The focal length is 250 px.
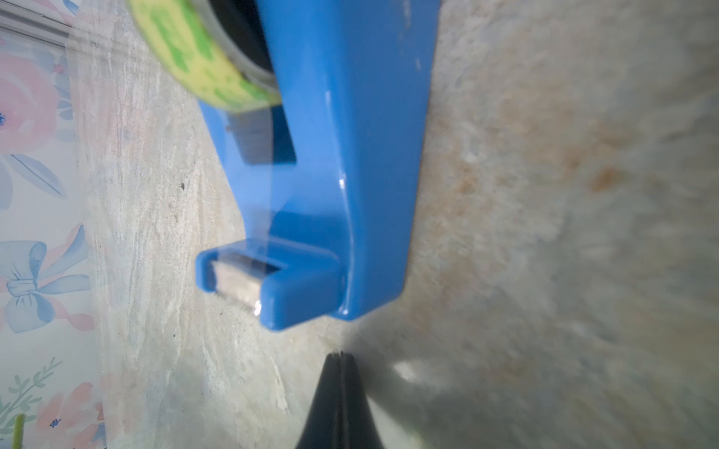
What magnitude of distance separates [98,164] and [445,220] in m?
0.44

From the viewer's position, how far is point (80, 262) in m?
0.46

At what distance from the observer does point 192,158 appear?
16.3 centimetres

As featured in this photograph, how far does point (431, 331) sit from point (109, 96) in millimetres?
375

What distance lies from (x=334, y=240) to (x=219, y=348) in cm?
14.4

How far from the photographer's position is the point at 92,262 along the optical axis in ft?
1.33

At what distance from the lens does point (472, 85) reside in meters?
0.07

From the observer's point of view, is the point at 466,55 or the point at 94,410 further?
the point at 94,410

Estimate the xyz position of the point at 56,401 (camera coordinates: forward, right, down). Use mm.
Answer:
(446, -512, 295)

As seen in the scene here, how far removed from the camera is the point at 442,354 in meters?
0.08

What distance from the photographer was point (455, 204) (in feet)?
0.23

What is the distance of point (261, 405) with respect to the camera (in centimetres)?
13.7

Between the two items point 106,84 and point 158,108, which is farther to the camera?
point 106,84

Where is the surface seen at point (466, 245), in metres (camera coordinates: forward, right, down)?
(0.069, 0.034, 0.005)

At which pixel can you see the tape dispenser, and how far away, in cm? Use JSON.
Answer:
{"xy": [349, 155], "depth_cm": 5.3}

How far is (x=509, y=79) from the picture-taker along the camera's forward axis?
61mm

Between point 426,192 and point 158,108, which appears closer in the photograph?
point 426,192

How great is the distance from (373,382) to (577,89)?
97 millimetres
